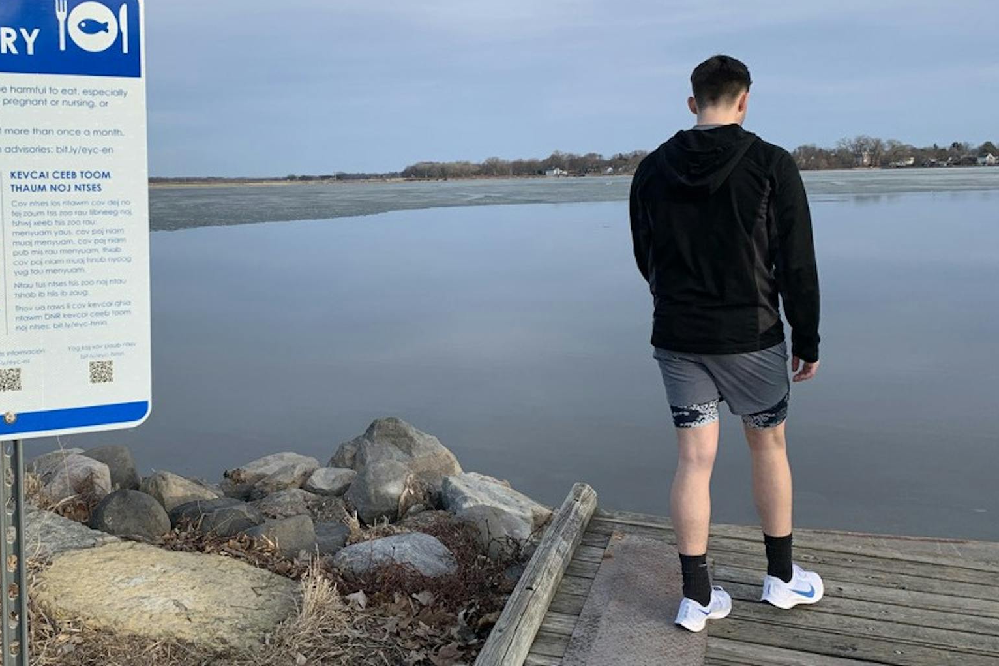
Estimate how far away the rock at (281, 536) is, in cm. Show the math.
Edges: (246, 535), (314, 524)
True size ≈ 36.0 cm
Apparent size = √((314 − 246)² + (535 − 524)²) = 69 px
Focal length ≈ 1000 px
Distance from the camera = focal length × true size / apparent size = 1000 × 36.0 / 69 = 521.7 cm
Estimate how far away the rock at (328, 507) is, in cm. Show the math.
Edges: (309, 512), (349, 514)
True size ≈ 27.2 cm
Apparent size = √((349 − 309)² + (514 − 512)²) = 40 px
Distance from the camera = focal length × true size / apparent size = 1000 × 27.2 / 40 = 680.0 cm
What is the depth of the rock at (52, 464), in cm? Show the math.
Edges: (27, 471), (82, 449)
True size ≈ 41.8 cm
Apparent size = √((82 − 27)² + (471 − 449)²) = 59 px
Distance from the camera = focal length × true size / apparent size = 1000 × 41.8 / 59 = 708.5 cm
